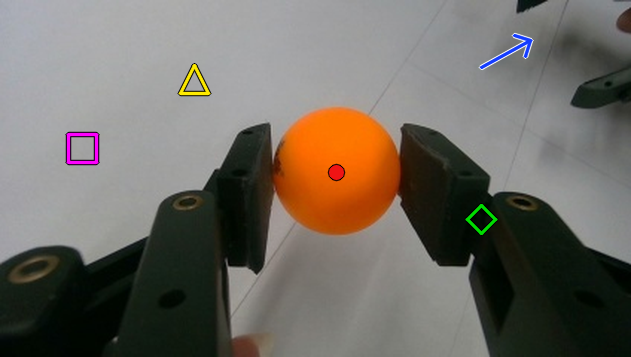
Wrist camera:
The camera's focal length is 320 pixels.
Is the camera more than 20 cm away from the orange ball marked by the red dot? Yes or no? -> No
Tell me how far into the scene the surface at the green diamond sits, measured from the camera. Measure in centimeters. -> Approximately 8.2 cm
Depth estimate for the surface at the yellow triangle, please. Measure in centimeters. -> Approximately 19.0 cm
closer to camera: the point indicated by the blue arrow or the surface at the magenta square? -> The surface at the magenta square
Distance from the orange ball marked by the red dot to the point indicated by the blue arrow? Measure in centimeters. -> Approximately 26.2 cm
